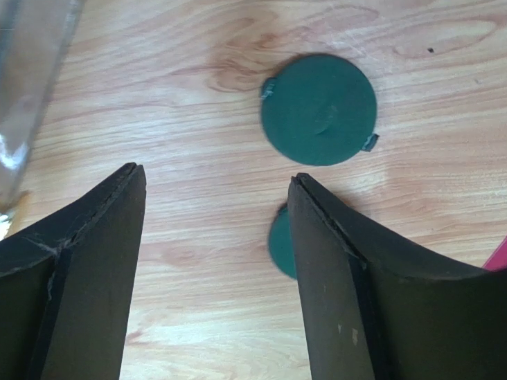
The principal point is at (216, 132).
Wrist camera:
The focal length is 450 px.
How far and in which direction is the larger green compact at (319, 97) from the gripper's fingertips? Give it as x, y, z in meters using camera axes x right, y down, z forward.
(0.049, -0.033, 0.059)
